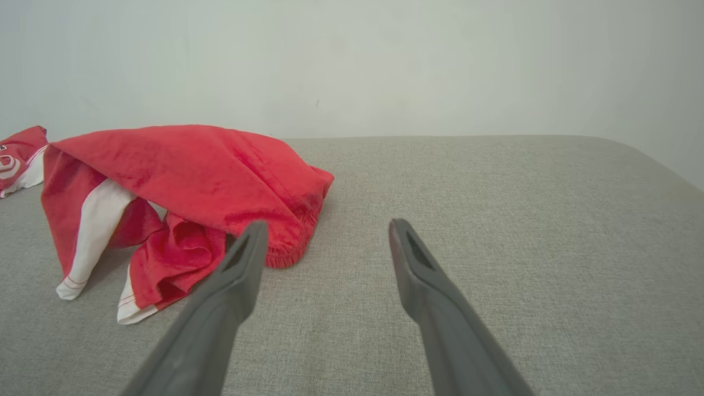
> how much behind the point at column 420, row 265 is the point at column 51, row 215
137 millimetres
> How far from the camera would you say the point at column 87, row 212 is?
221 millimetres
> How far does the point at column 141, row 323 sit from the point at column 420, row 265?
221 millimetres
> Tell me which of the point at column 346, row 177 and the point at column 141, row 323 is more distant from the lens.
the point at column 346, row 177
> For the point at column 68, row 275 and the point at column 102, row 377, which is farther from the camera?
the point at column 68, row 275
